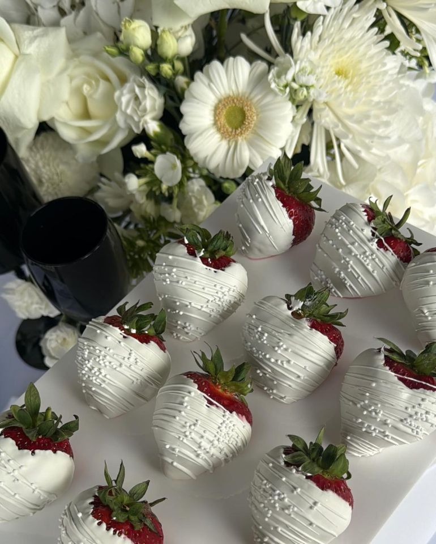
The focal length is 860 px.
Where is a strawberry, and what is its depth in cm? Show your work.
Pixel: (202, 417)
Endpoints: (174, 477), (222, 357)
Apparent size = sqrt((222 - 174)^2 + (477 - 357)^2) = 129 px
True size ≈ 5.9 cm
Depth = focal length * true size / apparent size = 860 * 5.9 / 129 = 39.3 cm
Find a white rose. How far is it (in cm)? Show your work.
Pixel: (93, 100)
Endpoints: (87, 161), (98, 35)
Apparent size = sqrt((98 - 87)^2 + (161 - 35)^2) = 126 px
True size ≈ 7.5 cm
Depth = focal length * true size / apparent size = 860 * 7.5 / 126 = 51.2 cm
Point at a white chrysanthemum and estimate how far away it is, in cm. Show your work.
Pixel: (234, 117)
Endpoints: (234, 58), (234, 177)
Apparent size = 177 - 58 = 119 px
True size ≈ 6.8 cm
Depth = focal length * true size / apparent size = 860 * 6.8 / 119 = 49.1 cm
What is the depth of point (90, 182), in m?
0.561
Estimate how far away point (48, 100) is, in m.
0.496
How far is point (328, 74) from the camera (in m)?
0.476
